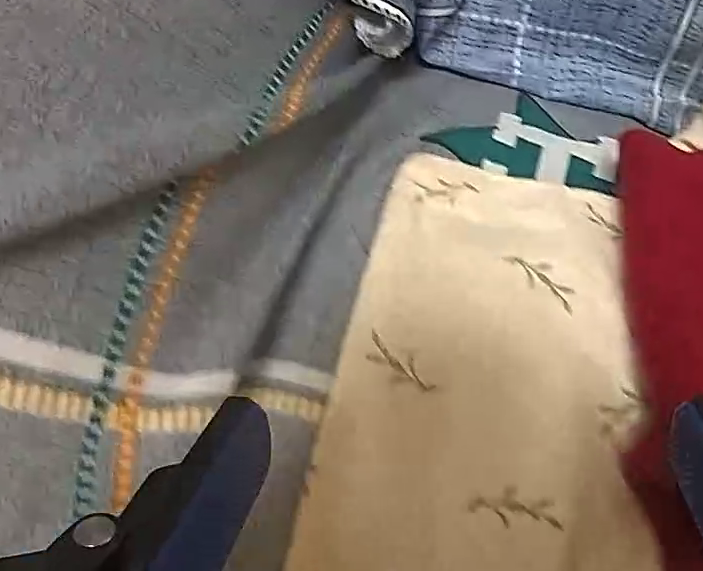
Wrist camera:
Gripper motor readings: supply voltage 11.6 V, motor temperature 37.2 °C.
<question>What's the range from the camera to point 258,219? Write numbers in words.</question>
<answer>nineteen centimetres</answer>
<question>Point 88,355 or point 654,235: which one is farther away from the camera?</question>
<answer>point 654,235</answer>
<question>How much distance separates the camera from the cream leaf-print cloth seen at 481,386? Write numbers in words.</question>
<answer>eighteen centimetres</answer>
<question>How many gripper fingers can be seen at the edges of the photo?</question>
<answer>Two</answer>
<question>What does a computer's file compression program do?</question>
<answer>It makes files take up less storage space by encoding their data more efficiently.</answer>
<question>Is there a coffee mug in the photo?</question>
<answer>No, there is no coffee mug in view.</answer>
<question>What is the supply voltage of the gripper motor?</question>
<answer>The supply voltage is 11.6 V.</answer>
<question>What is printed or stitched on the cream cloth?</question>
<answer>Small leafy sprigs</answer>
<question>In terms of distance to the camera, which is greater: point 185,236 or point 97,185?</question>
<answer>point 185,236</answer>
